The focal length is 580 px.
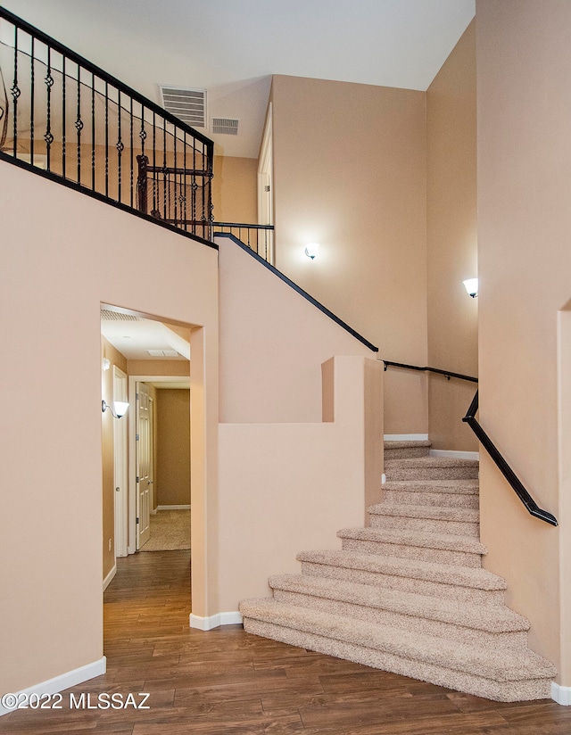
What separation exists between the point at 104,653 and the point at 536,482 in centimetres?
307

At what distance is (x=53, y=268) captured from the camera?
3.49 meters

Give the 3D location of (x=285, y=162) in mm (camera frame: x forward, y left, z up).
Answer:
(6910, 5, 2453)

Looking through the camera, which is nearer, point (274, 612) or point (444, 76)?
point (274, 612)

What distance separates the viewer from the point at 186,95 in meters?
7.50

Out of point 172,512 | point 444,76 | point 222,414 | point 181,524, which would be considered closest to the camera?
point 222,414

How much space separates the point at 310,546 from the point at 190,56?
18.4ft

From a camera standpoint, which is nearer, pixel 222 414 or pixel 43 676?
pixel 43 676

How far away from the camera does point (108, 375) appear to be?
648cm

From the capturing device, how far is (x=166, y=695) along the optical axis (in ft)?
11.0

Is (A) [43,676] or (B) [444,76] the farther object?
(B) [444,76]

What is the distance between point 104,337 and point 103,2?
338cm

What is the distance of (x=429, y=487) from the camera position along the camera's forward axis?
4.77 meters

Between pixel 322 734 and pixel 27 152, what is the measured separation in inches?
177

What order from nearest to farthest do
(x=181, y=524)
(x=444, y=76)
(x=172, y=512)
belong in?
(x=444, y=76) < (x=181, y=524) < (x=172, y=512)

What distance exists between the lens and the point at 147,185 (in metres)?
5.87

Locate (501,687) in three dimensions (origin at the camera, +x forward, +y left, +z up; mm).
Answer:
(3176, -1191, -1761)

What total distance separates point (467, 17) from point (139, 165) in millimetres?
3699

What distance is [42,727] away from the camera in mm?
3002

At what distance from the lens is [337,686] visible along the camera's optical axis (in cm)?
342

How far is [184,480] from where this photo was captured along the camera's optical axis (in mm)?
12523

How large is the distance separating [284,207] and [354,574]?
436 cm

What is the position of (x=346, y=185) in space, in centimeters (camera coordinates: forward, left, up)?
(702, -74, 222)
